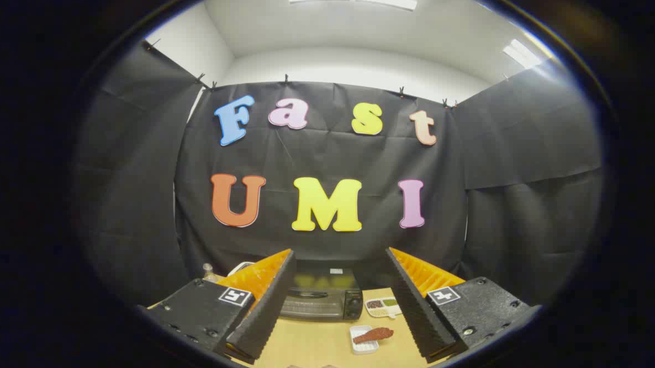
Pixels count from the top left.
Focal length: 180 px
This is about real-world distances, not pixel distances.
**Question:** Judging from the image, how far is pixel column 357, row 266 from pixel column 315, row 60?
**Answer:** 160.3 centimetres.

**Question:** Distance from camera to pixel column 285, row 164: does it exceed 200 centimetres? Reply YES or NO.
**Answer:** NO.

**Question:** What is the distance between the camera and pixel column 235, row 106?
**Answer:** 91.4 centimetres.

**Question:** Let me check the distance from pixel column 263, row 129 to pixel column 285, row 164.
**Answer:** 27.7 centimetres.

